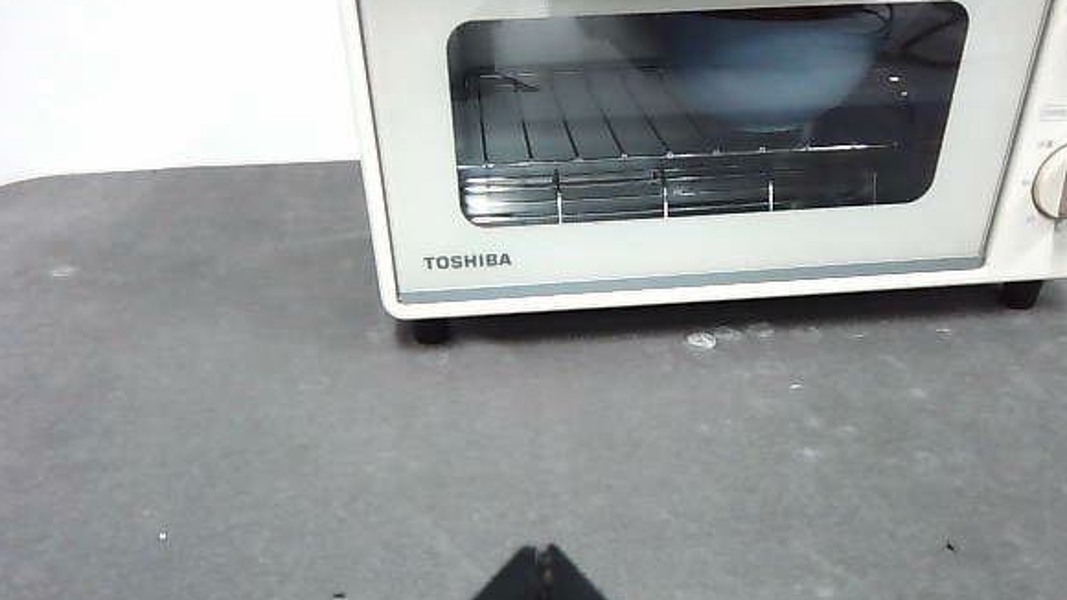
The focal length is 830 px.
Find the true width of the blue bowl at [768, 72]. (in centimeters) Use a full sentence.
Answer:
A grasp on the blue bowl at [768, 72] requires a jaw opening of about 4.8 cm.
